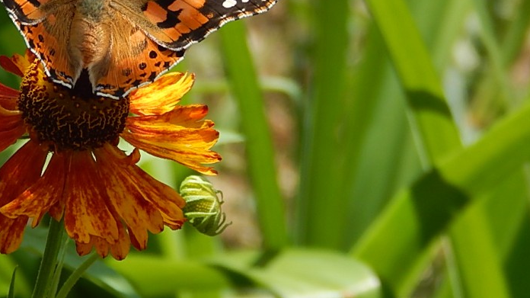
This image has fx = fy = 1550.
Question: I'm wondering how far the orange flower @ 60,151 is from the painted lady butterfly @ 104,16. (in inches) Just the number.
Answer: 1.7

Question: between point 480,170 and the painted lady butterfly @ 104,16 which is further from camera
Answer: point 480,170

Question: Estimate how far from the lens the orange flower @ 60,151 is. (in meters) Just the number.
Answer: 0.242

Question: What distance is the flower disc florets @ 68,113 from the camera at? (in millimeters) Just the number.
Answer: 245

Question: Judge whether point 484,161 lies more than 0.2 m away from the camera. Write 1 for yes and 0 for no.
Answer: 1

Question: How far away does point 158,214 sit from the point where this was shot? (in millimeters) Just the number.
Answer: 230

